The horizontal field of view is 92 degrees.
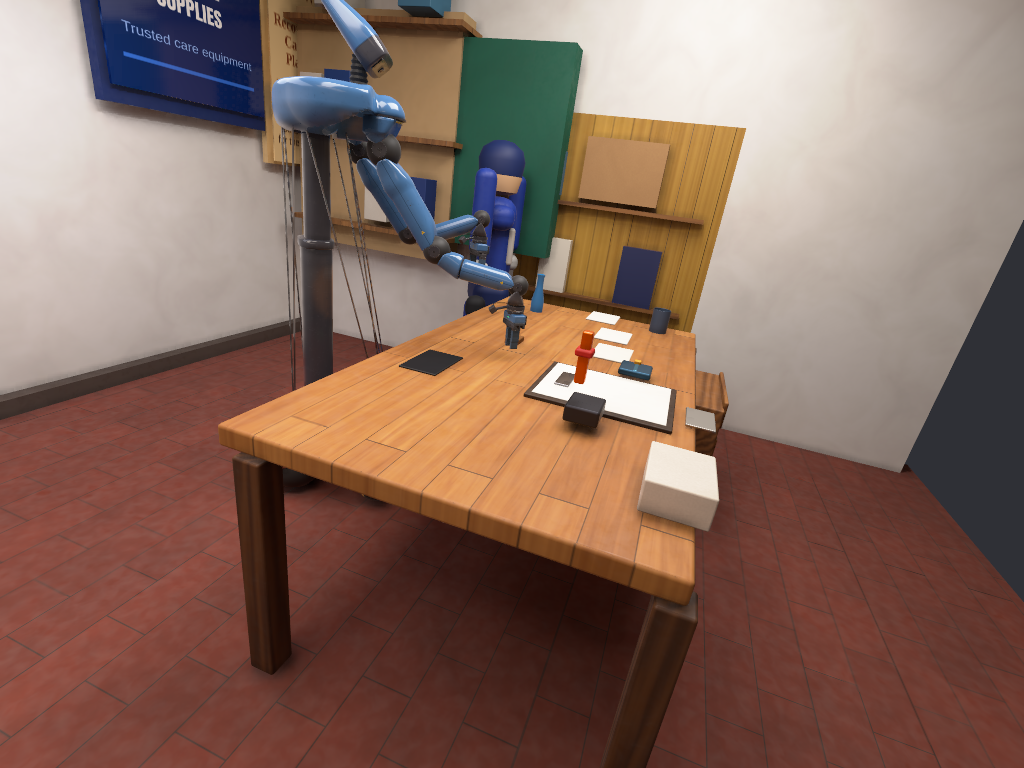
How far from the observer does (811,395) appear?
124.64 inches

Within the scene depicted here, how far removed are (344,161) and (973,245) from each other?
390.5 centimetres

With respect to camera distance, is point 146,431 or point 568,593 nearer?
point 568,593

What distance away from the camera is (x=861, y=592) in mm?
2030

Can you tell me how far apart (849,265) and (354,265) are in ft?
11.372

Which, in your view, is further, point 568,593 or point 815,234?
point 815,234

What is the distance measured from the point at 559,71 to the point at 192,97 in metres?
2.132

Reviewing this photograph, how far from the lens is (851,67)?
8.557ft

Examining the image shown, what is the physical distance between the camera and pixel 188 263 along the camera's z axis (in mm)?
3182

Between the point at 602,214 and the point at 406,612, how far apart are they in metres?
2.655

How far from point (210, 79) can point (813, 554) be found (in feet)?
13.510

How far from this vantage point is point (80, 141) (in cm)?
248.5

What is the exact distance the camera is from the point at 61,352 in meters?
2.627

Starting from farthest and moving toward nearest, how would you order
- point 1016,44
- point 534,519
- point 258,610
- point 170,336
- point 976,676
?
point 170,336 > point 1016,44 > point 976,676 > point 258,610 > point 534,519

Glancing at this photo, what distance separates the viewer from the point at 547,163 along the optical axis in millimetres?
3097

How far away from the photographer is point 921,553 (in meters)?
2.342

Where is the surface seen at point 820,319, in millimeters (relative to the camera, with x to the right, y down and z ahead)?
(1895, -396, 3017)

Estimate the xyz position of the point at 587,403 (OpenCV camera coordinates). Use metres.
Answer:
(0.211, 0.055, 1.376)

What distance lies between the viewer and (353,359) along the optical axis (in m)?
3.740

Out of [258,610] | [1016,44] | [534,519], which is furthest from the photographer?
[1016,44]

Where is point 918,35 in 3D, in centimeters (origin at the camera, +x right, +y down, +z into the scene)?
(205.6, -176.3, 248.5)

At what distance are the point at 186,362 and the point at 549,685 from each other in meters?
3.064

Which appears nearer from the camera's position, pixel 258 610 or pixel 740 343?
pixel 258 610
